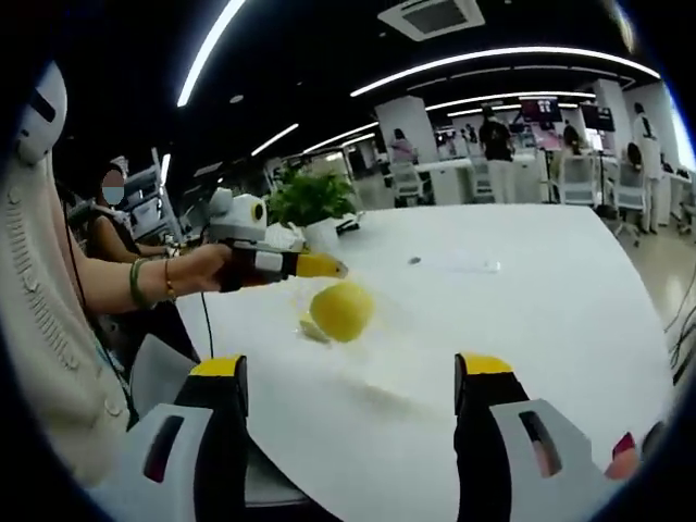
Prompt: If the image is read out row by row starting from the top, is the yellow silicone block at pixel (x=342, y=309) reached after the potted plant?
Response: yes

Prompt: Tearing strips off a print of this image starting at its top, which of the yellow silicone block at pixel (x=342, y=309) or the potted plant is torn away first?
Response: the potted plant

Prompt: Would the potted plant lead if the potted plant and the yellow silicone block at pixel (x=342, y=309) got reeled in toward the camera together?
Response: no

